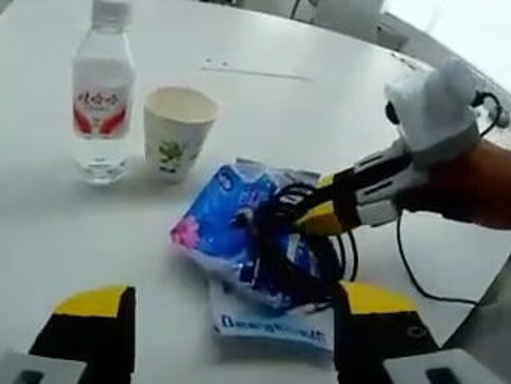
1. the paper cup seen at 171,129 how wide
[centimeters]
6
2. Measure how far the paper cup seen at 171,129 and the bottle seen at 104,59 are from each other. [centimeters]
9
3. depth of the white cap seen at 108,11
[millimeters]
203
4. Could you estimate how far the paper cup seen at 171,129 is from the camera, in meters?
0.28
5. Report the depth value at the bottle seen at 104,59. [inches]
9
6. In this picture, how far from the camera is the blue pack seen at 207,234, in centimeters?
25
